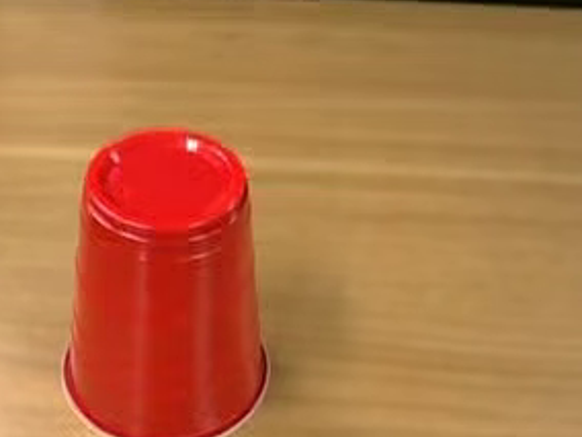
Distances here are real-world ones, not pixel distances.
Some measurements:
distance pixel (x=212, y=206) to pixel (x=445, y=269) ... 7.6 in
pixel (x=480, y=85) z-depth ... 23.3 in
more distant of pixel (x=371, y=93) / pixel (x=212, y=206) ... pixel (x=371, y=93)
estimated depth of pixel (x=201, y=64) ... 22.9 in
